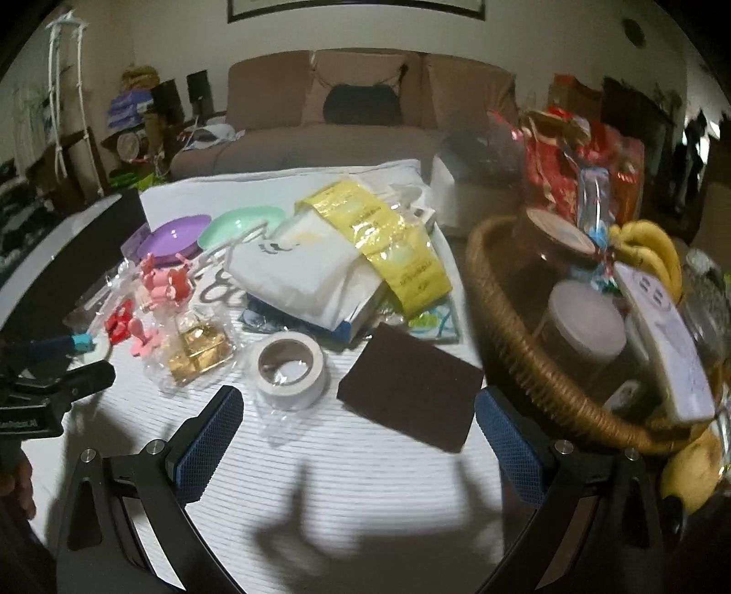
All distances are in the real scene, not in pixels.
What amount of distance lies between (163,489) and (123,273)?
0.404 m

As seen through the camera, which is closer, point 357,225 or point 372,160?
point 357,225

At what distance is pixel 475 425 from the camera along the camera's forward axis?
194 millimetres

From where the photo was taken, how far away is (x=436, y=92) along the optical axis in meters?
1.181

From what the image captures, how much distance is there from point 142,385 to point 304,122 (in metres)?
1.516

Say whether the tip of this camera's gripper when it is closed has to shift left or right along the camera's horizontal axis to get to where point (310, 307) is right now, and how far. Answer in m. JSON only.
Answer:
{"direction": "left", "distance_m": 0.039}

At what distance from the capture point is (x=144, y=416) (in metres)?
0.189

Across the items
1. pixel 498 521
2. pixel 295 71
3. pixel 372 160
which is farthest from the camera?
pixel 295 71

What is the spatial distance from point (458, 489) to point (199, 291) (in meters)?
0.346

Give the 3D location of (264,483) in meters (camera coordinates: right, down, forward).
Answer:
(-0.067, 0.130, 0.163)

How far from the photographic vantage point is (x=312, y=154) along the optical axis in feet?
3.278

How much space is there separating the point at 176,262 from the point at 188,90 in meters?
1.876

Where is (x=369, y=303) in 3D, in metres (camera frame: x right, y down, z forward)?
(0.010, 0.001, 0.255)

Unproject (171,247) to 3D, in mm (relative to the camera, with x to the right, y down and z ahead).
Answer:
(-312, -92, 389)

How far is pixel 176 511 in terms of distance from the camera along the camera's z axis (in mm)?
41

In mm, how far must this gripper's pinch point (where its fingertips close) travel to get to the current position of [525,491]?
88

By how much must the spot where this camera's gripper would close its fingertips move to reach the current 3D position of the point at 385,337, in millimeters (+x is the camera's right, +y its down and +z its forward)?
(21, -9, 89)

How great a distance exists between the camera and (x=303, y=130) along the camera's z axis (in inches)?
44.57

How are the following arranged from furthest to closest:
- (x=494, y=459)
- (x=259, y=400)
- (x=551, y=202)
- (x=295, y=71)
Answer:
(x=295, y=71) > (x=551, y=202) > (x=259, y=400) > (x=494, y=459)

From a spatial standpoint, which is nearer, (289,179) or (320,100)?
(289,179)

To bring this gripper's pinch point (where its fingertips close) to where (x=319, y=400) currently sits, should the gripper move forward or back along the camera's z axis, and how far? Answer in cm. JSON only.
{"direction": "forward", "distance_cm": 8.6}

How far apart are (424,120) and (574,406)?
158.9 centimetres

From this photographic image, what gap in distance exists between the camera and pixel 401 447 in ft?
0.611

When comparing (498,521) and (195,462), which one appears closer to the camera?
(195,462)

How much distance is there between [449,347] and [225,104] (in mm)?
2083

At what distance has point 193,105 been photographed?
4.430 feet

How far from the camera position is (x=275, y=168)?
3.387ft
